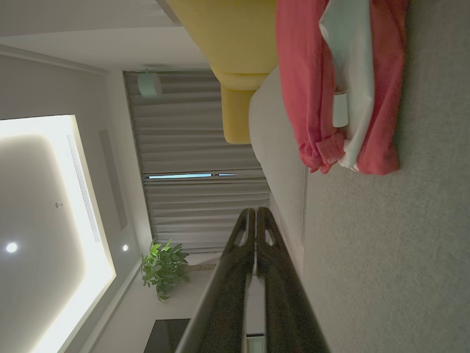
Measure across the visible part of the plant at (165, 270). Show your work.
Physical size ≈ 56.5 cm
Edge pixels: (143, 273), (184, 268)
Apparent size = √((184 - 143)² + (273 - 268)²) = 41 px
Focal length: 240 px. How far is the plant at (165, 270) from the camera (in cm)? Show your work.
Distance = focal length × physical size / apparent size = 240 × 56.5 / 41 = 330.7 cm
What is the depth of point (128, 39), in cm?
178.2
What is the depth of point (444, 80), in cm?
12.9
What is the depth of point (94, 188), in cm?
310.9
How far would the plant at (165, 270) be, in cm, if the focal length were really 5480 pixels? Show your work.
Distance = focal length × physical size / apparent size = 5480 × 56.5 / 41 = 7551.7 cm
